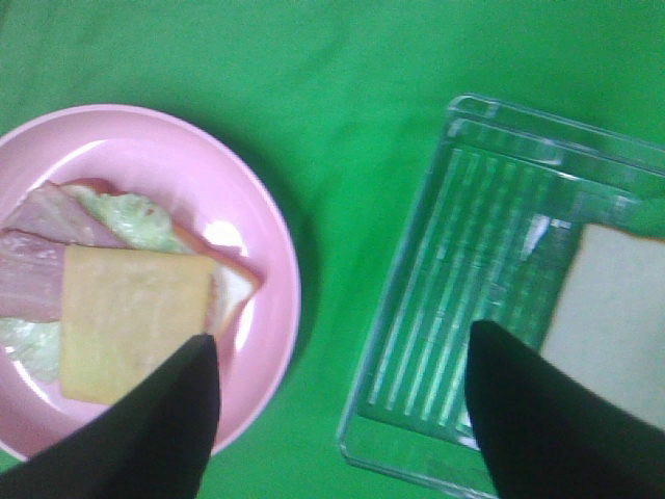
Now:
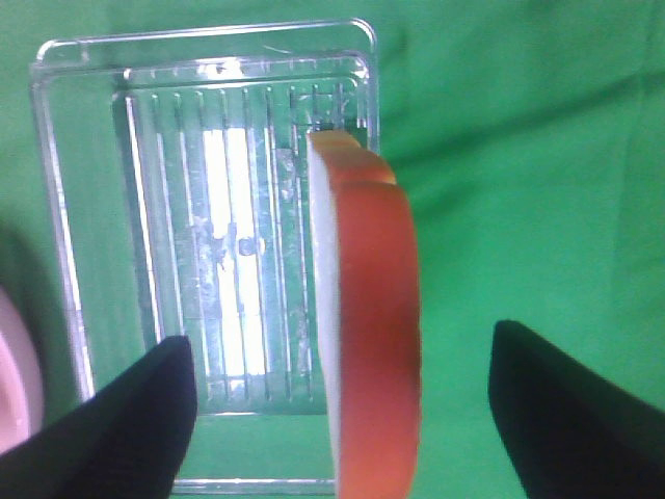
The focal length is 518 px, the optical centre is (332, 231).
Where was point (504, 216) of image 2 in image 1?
out of view
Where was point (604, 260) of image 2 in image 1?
out of view
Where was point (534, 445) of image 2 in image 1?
on the gripper
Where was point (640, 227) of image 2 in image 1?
out of view
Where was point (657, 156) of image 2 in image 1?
out of view
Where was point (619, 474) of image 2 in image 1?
on the gripper
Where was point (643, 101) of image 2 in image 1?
out of view
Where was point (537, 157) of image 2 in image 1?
out of view
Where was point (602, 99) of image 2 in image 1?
out of view
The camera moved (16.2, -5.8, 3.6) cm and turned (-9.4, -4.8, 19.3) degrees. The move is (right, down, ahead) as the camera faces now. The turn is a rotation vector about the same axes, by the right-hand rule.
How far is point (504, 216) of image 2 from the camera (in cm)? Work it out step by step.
In image 1: out of view, so can't triangulate
Depth by eye ≈ 25.1 cm
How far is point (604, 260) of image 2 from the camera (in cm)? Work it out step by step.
In image 1: out of view, so can't triangulate
Depth by eye ≈ 25.3 cm
